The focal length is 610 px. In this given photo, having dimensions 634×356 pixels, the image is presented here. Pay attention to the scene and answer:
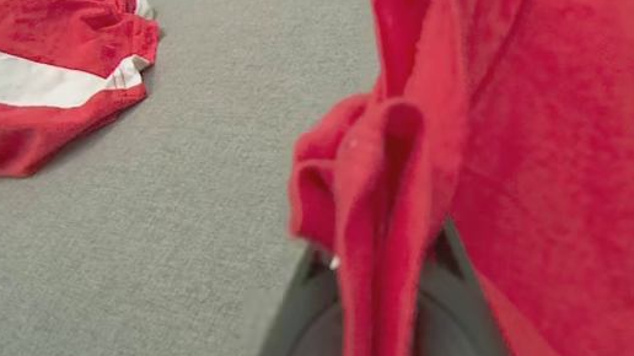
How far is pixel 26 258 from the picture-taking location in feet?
1.09

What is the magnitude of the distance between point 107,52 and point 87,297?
8.08 inches

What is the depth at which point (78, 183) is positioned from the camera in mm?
360

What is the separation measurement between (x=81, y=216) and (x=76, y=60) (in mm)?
135

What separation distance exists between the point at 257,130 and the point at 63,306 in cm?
12.3

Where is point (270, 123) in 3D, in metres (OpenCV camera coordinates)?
(-0.023, -0.028, 0.310)

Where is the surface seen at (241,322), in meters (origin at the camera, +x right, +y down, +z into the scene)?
(-0.028, 0.054, 0.235)

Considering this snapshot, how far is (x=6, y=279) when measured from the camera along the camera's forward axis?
0.33 metres

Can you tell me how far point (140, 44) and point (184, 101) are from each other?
109mm

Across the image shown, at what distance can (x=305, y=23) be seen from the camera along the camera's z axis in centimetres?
36.9

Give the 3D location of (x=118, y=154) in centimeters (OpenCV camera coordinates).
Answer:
(-11.4, -1.4, 35.9)

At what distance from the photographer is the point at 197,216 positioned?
11.31 inches

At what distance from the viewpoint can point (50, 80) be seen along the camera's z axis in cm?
40.2

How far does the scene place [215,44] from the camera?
1.331 ft

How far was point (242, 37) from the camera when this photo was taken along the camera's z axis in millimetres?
396

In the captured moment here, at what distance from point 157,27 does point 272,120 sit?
19.7 centimetres

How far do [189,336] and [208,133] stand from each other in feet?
0.40

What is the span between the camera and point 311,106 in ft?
1.00
